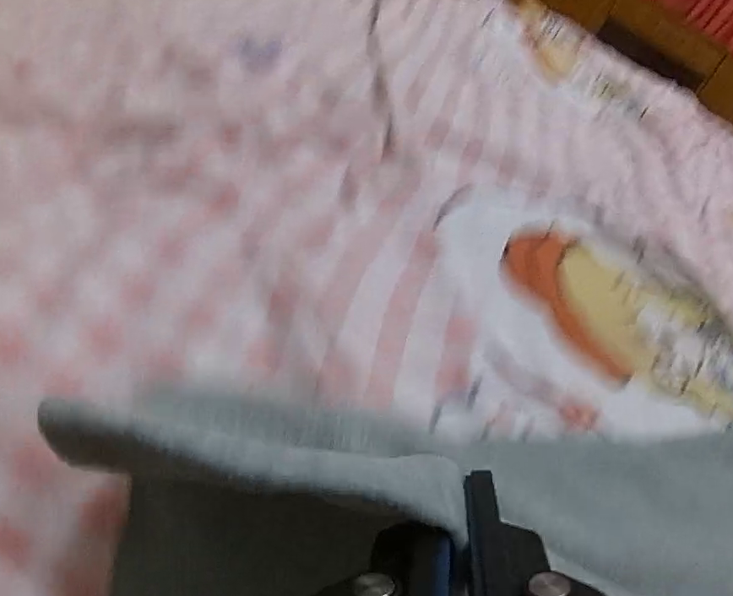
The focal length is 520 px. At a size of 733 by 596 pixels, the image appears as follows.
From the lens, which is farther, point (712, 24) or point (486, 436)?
point (712, 24)

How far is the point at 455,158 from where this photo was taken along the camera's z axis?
1.487 feet

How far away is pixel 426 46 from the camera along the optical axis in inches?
23.80

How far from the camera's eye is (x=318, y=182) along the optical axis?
37.7cm

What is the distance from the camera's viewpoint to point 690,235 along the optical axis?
504 millimetres

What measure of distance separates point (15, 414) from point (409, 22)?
27.00 inches

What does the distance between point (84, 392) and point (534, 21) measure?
1.218 metres

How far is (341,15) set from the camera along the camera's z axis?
60.7cm

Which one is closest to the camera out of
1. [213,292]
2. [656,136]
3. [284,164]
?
[213,292]

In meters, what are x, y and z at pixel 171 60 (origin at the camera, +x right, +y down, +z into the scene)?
(-0.173, -0.205, 0.392)

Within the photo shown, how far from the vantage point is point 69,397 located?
0.187m

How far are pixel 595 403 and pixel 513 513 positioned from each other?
11.1cm

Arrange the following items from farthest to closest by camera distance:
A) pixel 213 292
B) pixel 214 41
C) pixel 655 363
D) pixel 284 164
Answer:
pixel 214 41, pixel 284 164, pixel 655 363, pixel 213 292

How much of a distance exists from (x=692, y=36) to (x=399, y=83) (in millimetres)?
2229

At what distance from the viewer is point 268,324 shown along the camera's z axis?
0.248m

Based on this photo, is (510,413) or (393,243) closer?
(510,413)

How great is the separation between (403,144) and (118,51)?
0.878ft

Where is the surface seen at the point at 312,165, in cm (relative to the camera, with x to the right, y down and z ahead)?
(-4.3, -10.2, 38.7)

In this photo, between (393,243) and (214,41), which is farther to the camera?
(214,41)

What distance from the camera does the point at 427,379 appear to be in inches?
10.44

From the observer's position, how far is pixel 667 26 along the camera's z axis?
6.027ft

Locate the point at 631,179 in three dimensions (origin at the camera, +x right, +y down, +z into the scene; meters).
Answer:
(0.304, -0.147, 0.540)
